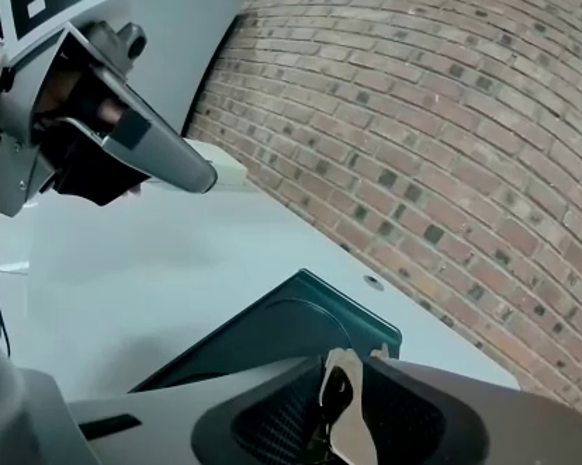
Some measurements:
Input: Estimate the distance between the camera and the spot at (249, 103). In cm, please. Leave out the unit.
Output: 81.4
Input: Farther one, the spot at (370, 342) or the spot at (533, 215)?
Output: spot at (533, 215)
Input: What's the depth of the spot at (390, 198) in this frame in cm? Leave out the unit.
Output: 51.3
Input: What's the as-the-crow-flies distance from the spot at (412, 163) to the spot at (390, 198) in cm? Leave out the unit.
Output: 11.0
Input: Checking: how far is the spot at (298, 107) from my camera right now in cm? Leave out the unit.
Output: 67.4
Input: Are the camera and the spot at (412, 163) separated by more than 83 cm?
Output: nope
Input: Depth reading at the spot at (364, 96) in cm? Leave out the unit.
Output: 53.7
